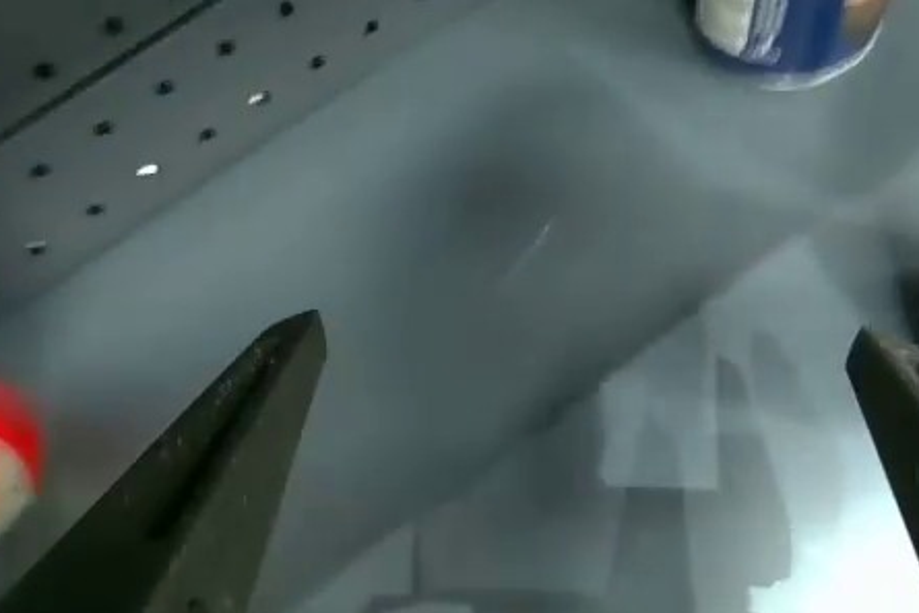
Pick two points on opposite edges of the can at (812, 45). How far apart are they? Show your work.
Real span ≈ 5.3 cm
Opposite edges: (711, 45), (870, 45)
Apparent span = 870 - 711 = 159 px
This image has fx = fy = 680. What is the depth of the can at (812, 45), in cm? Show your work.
Depth = focal length × real span / apparent span = 680 × 5.3 / 159 = 22.7 cm
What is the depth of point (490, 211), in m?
0.235
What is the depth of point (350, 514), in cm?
20.5
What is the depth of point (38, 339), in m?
0.238
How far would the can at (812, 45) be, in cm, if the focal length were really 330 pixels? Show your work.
Depth = focal length × real span / apparent span = 330 × 5.3 / 159 = 11.0 cm
